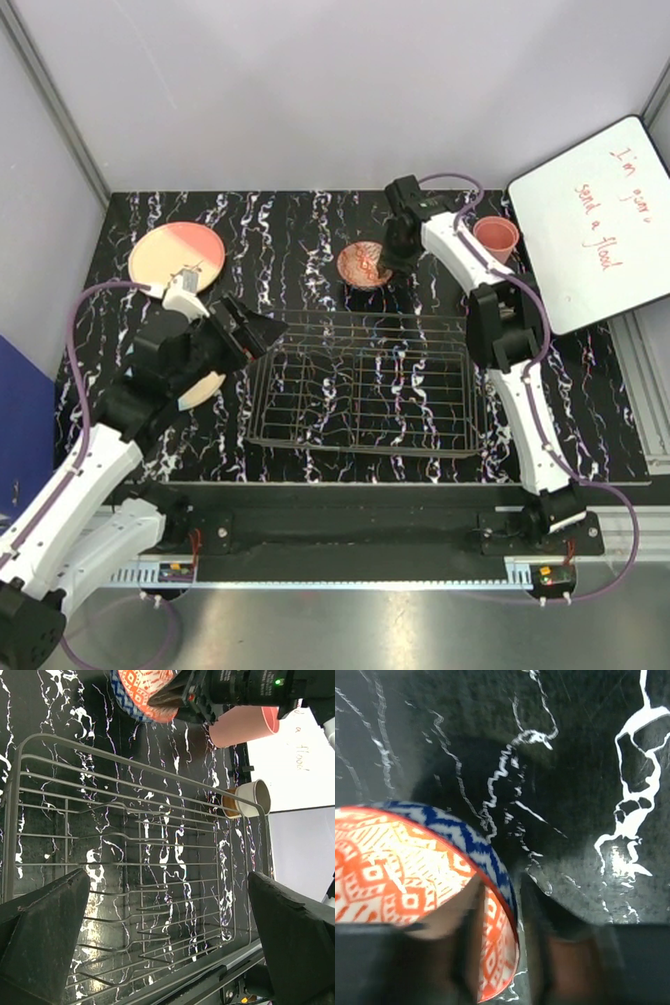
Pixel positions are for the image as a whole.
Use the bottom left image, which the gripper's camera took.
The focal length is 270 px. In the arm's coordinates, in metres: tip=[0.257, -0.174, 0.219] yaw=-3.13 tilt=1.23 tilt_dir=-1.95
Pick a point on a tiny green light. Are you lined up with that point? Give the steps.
Tiny green light: pixel (279, 681)
Spot straight below the gripper: (25, 881)
Gap right in the picture: about 0.183 m
Gap up in the picture: about 0.243 m
Picture right, in the arm's axes = (cos(yaw), sin(yaw)) = (cos(-3.13), sin(-3.13)) = (-1.000, -0.012)
Picture up, in the arm's axes = (-sin(yaw), cos(yaw)) = (0.012, -1.000)
Move = gap right * picture right + gap up * picture up = 0.183 * (-1.000, -0.012) + 0.243 * (0.012, -1.000) = (-0.180, -0.245) m
New position = tip + move = (0.257, -0.174) + (-0.180, -0.245) = (0.077, -0.419) m
Length of the move = sqrt((-0.180)^2 + (-0.245)^2) = 0.304 m
Lined up (within 0.02 m)? 0.304 >= 0.02, so no
